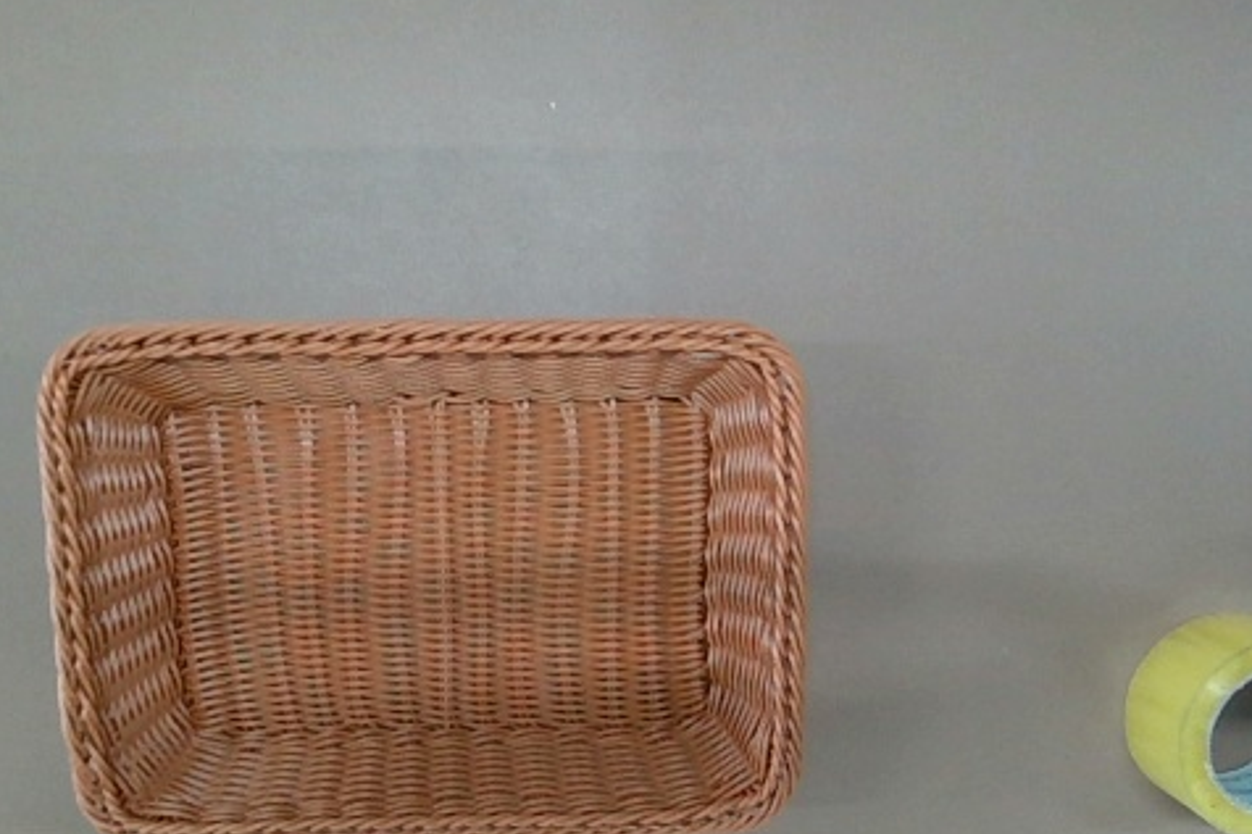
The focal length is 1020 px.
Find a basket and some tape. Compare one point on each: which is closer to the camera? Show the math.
Basket: pixel (424, 340), depth ≈ 44.2 cm
Tape: pixel (1250, 730), depth ≈ 56.0 cm
Comparison: 44.2 < 56.0
Closer: basket
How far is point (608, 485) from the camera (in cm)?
51.5
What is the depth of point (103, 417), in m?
0.454
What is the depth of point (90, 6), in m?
0.477
